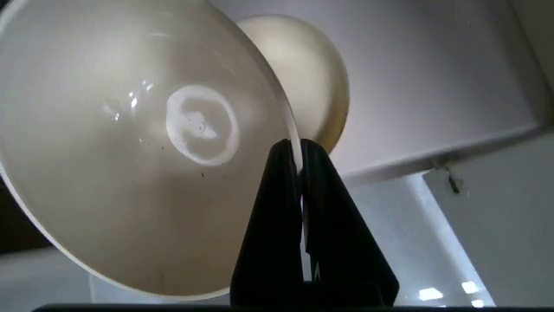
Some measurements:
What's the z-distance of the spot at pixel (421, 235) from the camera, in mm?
588 mm
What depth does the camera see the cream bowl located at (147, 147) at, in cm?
19 cm
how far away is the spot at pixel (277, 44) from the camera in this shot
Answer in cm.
27 cm
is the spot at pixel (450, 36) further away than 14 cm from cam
yes
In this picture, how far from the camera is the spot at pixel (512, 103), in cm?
22 cm
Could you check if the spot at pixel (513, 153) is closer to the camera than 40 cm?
yes
